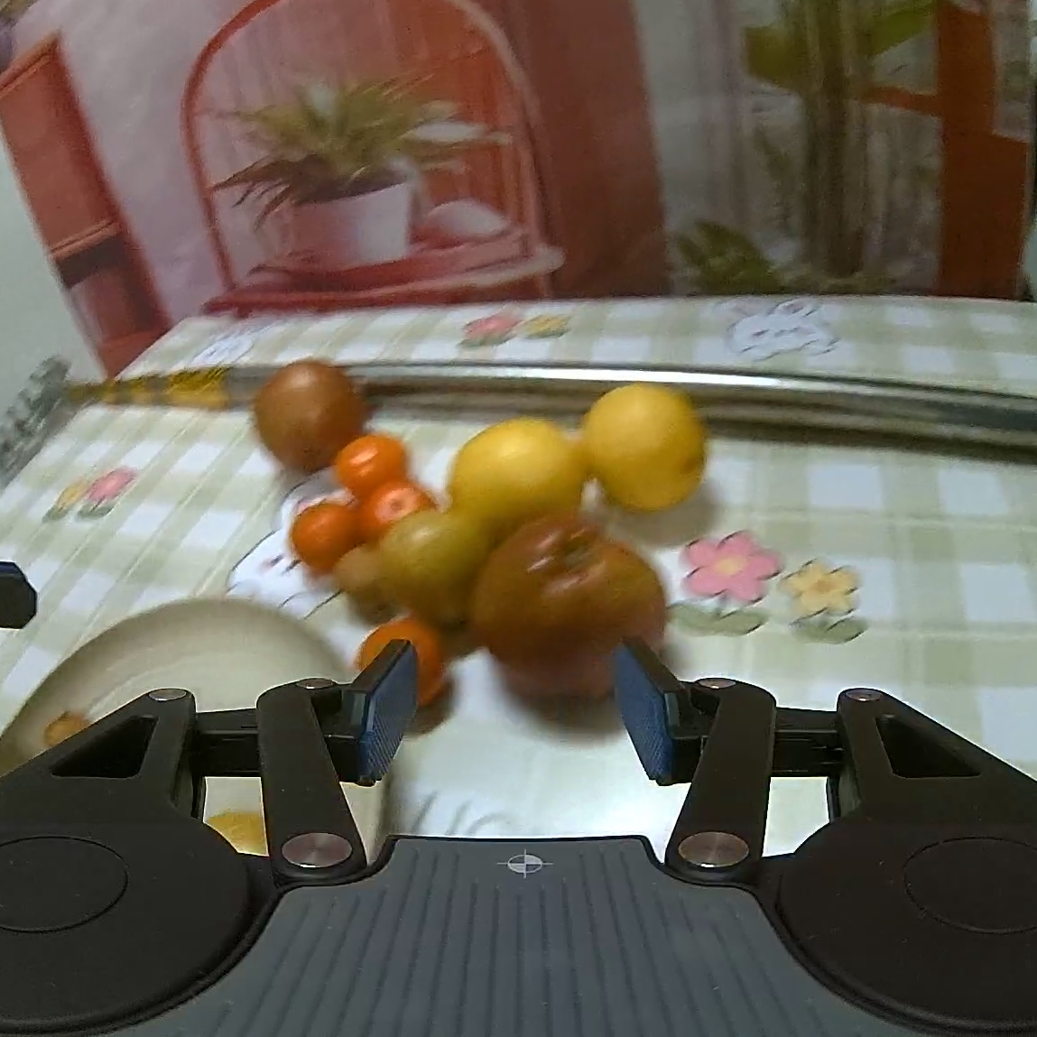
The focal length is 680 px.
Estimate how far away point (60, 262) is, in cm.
77.5
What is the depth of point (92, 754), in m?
0.070
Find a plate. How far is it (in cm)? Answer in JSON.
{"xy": [219, 647], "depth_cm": 27.3}
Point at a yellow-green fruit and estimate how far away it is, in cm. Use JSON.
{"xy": [645, 439], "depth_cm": 27.3}
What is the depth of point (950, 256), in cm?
54.2
